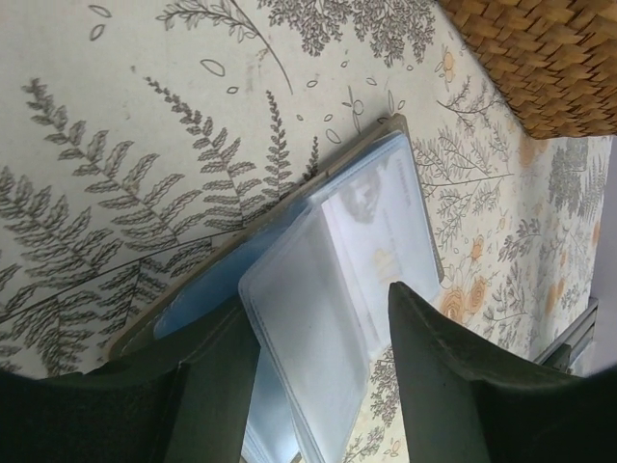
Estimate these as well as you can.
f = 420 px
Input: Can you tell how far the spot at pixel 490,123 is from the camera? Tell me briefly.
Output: The depth of the spot at pixel 490,123 is 281 millimetres.
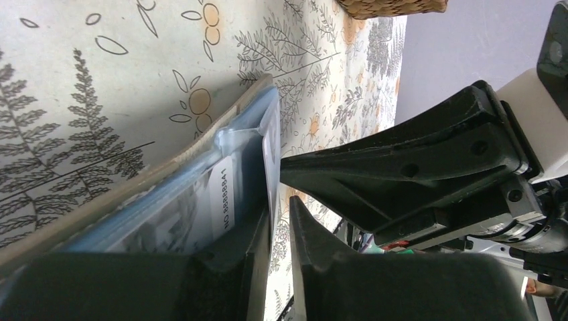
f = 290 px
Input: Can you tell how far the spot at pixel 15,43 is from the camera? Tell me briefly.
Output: The depth of the spot at pixel 15,43 is 69 millimetres.
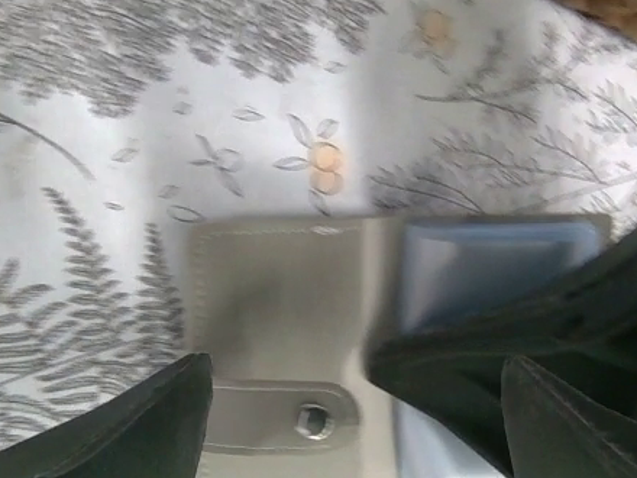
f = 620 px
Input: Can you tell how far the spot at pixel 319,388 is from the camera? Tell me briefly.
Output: The depth of the spot at pixel 319,388 is 202 millimetres.
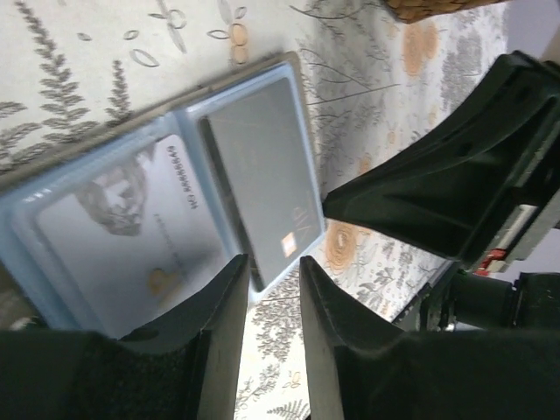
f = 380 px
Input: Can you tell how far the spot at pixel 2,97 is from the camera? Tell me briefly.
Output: The depth of the spot at pixel 2,97 is 100 millimetres.
